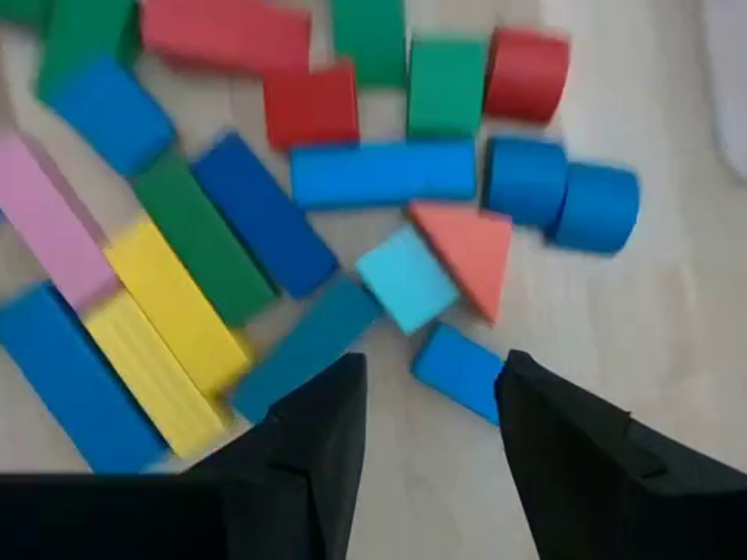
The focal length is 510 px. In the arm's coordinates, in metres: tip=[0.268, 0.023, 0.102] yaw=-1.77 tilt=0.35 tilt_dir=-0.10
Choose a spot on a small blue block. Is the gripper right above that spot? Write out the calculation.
Small blue block: at (458, 374)
Spot straight below the gripper: (425, 325)
Error right in the picture ≈ 0.014 m
Error up in the picture ≈ -0.020 m
Picture right, in the arm's axes = (cos(yaw), sin(yaw)) = (cos(-1.77), sin(-1.77)) = (-0.198, -0.980)
Picture up, in the arm's axes = (-sin(yaw), cos(yaw)) = (0.980, -0.198)
Move = error right × picture right + error up × picture up = 0.014 × (-0.198, -0.980) + (-0.020) × (0.980, -0.198) = (-0.022, -0.010) m
Target = tip + move = (0.268, 0.023) + (-0.022, -0.010) = (0.246, 0.013) m
Length of the move = √((-0.022)² + (-0.010)²) = 0.024 m
Lined up (within 0.02 m)? 0.024 ≥ 0.02, so no
